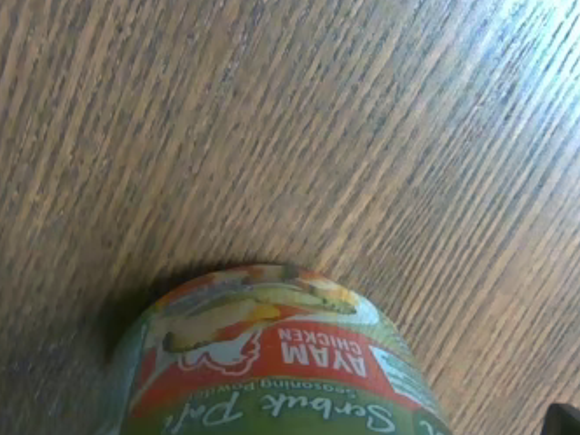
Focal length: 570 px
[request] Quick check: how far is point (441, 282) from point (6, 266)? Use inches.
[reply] ~3.6in
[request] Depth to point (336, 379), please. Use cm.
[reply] About 7.8cm from the camera.
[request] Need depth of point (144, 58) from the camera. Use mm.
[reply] 101mm or so.
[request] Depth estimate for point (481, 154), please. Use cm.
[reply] It's 11.3cm away.
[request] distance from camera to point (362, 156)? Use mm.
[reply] It's roughly 111mm from the lens.
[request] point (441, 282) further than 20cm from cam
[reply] No
